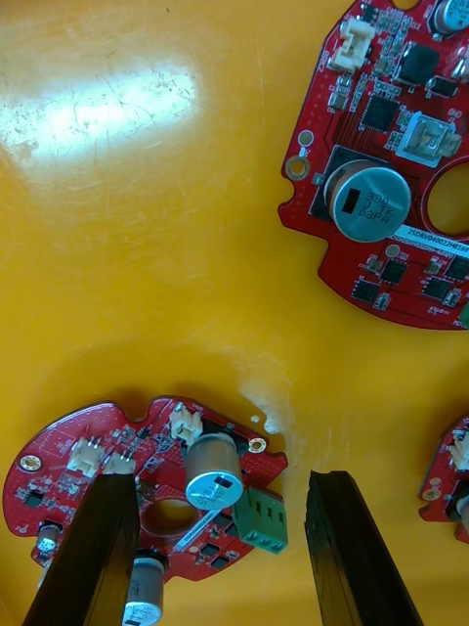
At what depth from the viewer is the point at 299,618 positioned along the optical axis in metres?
0.160

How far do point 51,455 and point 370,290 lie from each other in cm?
10.6

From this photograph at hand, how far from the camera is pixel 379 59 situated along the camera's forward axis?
0.080 m

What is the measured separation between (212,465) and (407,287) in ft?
0.239

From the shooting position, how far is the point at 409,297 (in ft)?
0.353

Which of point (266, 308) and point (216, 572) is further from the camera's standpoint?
point (216, 572)

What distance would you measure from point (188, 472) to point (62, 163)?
3.59 inches

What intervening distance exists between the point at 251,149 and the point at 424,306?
65 millimetres

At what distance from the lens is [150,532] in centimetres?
13.4

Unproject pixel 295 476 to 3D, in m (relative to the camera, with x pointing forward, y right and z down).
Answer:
(0.134, 0.025, 0.061)

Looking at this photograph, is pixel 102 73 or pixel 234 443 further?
pixel 234 443

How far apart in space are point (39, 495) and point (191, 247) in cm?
9.2

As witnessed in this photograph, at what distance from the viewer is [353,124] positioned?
8.8cm

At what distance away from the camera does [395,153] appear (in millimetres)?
90

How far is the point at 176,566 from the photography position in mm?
144

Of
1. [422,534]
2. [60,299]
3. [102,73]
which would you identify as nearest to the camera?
[102,73]

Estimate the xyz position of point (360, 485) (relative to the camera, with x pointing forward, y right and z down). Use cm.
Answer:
(13.4, 4.8, 6.4)

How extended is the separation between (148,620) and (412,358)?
0.404 feet

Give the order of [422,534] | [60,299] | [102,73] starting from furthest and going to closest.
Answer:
[422,534]
[60,299]
[102,73]

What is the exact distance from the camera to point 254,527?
11.8 cm

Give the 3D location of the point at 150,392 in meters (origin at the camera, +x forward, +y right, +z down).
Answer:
(0.124, -0.024, 0.029)

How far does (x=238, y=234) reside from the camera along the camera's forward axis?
0.106 metres

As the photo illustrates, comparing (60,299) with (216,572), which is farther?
(216,572)
